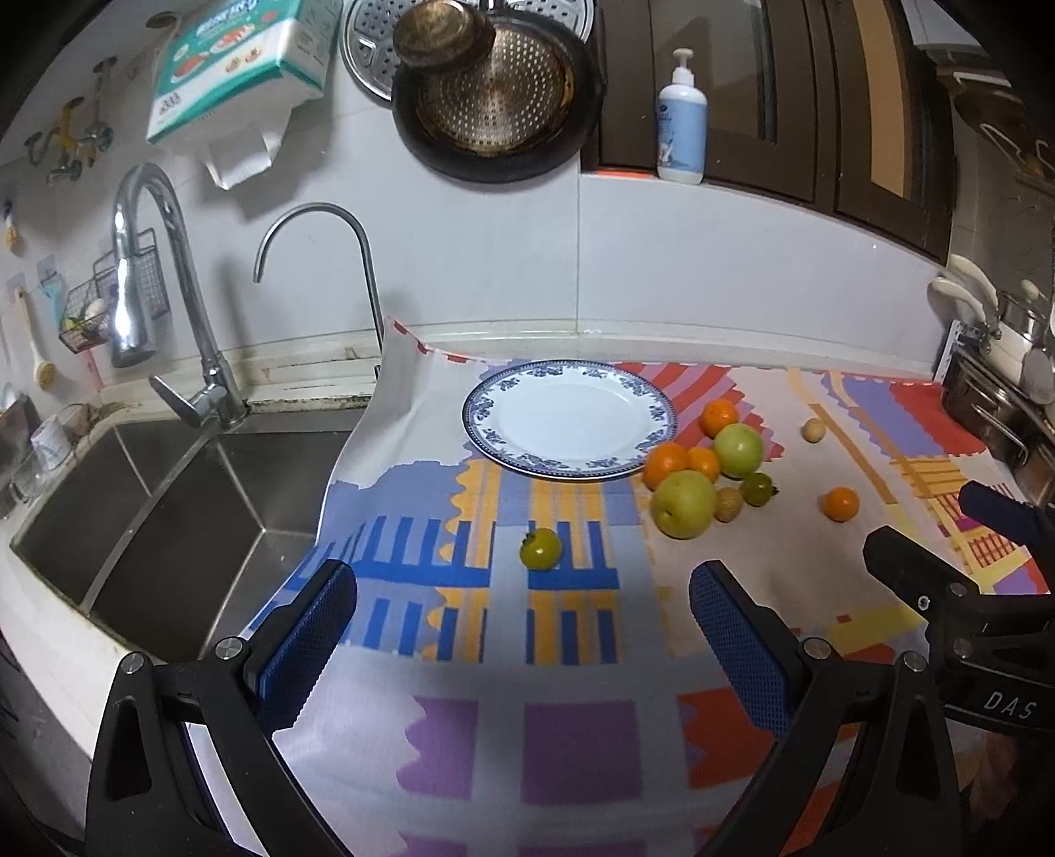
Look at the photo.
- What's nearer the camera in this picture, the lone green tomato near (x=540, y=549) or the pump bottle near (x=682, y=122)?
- the lone green tomato
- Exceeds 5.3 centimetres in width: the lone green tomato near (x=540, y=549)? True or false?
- false
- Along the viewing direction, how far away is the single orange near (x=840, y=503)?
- around 27.2 centimetres
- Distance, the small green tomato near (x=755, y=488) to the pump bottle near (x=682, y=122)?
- around 40.9 centimetres
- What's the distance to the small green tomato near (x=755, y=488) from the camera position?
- around 29.7 centimetres
